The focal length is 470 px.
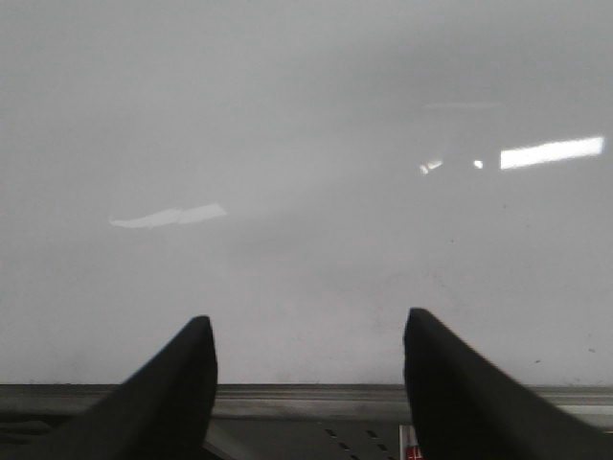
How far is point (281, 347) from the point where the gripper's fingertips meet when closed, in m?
0.141

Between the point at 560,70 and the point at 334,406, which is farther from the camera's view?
the point at 334,406

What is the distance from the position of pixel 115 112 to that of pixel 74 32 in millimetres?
48

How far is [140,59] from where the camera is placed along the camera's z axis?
9.62 inches

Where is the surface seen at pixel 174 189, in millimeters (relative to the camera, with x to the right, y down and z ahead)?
(-73, -17, 254)

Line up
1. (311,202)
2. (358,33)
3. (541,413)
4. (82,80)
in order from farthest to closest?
(82,80) > (311,202) > (358,33) > (541,413)

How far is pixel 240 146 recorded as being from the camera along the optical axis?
23.6 centimetres

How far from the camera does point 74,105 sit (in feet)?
0.867

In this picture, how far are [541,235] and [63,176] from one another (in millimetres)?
257

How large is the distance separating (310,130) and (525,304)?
0.406 feet

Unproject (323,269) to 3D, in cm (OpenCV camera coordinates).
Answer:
(0.6, 2.5, 23.5)

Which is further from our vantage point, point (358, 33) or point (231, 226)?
point (231, 226)

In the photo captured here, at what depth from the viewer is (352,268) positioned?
0.229 meters

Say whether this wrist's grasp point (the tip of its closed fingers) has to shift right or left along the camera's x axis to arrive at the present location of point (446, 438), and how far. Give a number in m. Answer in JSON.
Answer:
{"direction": "right", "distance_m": 0.025}

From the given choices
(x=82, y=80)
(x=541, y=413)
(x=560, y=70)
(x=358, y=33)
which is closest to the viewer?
(x=541, y=413)

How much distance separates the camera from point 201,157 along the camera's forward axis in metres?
0.245

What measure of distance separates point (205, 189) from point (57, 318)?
0.144 meters

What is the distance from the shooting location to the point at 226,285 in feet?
0.839

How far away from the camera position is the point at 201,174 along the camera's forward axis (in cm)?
24.7

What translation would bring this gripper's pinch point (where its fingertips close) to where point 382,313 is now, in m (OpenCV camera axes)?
(0.035, 0.014, 0.113)

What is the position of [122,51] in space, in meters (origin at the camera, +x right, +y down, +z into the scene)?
(-0.098, -0.088, 0.247)

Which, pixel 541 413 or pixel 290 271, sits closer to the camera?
pixel 541 413

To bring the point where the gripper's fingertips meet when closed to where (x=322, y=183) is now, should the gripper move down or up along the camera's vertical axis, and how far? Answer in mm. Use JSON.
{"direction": "up", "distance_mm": 49}

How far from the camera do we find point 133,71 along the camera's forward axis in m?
0.247

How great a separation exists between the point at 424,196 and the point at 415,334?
11.5 centimetres

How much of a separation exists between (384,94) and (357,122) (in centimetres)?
1.7

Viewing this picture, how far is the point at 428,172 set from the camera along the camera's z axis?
0.208 metres
